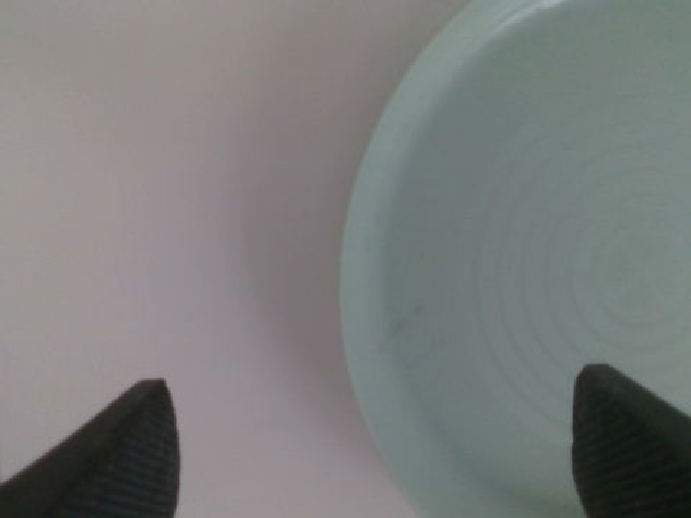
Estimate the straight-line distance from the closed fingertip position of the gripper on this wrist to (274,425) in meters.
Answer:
0.072

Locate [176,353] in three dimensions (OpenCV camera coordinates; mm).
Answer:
(-46, 26, 180)

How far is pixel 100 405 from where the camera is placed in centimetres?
17.9

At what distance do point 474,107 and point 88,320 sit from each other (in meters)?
0.121

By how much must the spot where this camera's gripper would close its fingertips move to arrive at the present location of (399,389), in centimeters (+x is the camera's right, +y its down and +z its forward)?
(0.8, 0.8, 6.6)

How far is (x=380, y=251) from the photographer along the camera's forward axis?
0.599 ft

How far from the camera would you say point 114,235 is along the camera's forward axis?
6.96 inches

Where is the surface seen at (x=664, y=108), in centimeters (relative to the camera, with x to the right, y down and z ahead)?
(9.2, -4.3, 18.7)

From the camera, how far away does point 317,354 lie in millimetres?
183

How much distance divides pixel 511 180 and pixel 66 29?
126mm

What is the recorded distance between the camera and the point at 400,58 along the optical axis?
179 mm

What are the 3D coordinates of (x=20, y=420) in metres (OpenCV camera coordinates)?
(-0.087, 0.043, 0.178)

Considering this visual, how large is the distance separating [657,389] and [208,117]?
151mm

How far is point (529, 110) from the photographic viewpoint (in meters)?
0.183

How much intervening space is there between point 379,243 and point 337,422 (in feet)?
0.171

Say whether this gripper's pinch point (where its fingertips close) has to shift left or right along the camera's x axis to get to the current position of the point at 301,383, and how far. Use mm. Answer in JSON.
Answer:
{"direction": "left", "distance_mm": 19}

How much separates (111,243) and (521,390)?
12.2cm

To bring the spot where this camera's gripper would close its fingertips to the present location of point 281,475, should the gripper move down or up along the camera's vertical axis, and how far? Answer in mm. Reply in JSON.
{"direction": "down", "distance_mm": 32}

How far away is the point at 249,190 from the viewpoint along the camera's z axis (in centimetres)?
17.9

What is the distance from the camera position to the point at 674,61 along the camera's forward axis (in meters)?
0.186

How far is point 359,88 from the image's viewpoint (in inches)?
7.04

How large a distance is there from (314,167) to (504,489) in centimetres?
10.8
